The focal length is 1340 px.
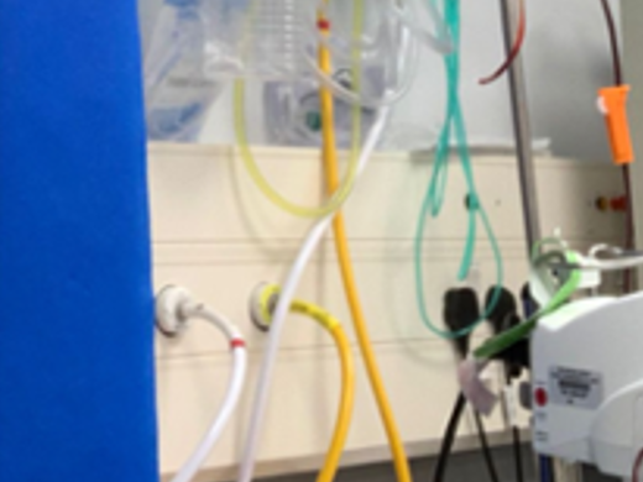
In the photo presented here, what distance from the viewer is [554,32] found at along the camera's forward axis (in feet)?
8.73

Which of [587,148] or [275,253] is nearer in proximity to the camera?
[275,253]

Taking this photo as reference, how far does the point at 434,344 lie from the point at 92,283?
1.17m

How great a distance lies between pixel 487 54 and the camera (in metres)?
2.52

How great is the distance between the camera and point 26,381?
1.04m

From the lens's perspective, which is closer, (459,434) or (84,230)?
(84,230)

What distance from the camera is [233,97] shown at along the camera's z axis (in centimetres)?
205

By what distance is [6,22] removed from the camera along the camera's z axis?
105 cm

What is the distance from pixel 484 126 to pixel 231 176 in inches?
28.5

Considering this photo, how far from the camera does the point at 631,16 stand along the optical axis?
2332 mm

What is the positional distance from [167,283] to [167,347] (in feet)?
0.30

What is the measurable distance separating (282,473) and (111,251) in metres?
1.02

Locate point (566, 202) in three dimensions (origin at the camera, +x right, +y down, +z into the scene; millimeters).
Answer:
(426, -68, 2425)

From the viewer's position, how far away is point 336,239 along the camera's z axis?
203 cm

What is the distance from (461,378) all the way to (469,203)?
876mm

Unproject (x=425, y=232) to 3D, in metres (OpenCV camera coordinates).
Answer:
(0.17, -0.01, 2.21)

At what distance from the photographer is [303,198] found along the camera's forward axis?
6.68ft

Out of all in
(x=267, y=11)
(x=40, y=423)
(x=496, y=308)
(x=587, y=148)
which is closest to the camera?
(x=40, y=423)

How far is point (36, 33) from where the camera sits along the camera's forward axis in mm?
1061

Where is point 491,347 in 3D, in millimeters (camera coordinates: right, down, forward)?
(174, 111, 1420)

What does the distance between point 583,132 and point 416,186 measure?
0.61m

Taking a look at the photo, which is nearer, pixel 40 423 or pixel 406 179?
pixel 40 423

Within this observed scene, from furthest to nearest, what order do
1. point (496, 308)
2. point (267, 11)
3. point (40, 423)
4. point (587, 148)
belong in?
point (587, 148) > point (496, 308) > point (267, 11) > point (40, 423)
